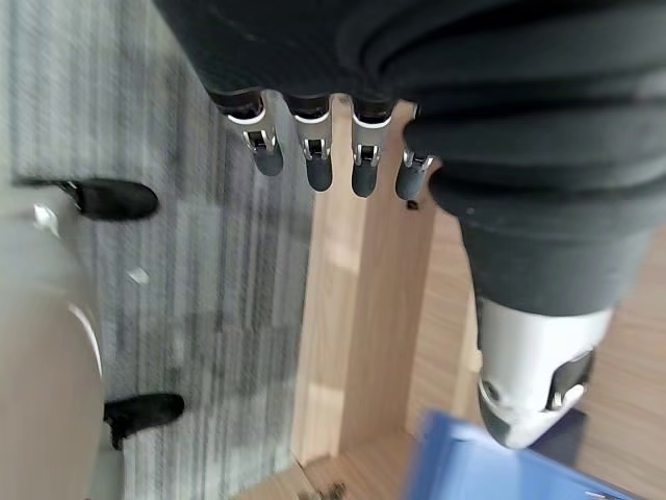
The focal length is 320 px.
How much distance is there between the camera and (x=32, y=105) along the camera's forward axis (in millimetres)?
466

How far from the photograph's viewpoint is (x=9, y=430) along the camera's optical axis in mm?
126

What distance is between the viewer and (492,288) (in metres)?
0.067

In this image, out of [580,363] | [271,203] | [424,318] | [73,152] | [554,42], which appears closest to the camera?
[554,42]

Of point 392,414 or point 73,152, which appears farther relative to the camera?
point 392,414

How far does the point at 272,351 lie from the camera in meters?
0.748

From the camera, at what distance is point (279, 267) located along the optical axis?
2.352 ft

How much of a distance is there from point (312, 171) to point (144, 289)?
0.535m

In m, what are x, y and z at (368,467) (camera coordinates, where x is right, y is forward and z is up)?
(0.063, 0.756, -0.463)

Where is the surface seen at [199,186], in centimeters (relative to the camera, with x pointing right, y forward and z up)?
(-26.2, 60.0, 14.9)

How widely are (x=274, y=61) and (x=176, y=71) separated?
24.00 inches

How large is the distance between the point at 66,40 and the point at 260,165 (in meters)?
0.553

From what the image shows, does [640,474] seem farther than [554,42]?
Yes

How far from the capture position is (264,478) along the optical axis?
2.394ft

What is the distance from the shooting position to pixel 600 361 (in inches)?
22.51

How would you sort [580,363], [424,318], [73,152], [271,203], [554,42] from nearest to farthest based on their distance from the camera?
[554,42], [580,363], [73,152], [271,203], [424,318]

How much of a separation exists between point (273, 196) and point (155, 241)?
0.771 feet

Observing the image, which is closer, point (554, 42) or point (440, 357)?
point (554, 42)

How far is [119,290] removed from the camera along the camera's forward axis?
1.862ft

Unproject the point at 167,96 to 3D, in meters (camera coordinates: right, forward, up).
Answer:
(-0.292, 0.547, 0.287)

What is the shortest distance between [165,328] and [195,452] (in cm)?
28.8

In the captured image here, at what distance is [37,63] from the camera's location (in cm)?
45.9

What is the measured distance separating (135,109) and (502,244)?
25.41 inches
